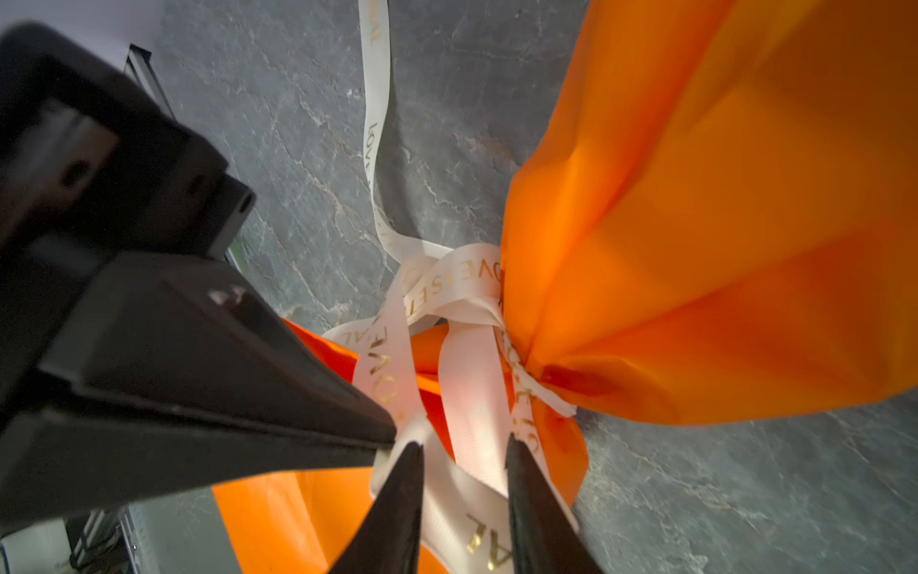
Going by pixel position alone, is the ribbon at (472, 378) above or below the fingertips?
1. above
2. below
1
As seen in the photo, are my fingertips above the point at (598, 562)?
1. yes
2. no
1
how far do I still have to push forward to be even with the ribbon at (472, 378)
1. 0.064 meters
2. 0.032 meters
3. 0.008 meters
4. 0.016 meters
2
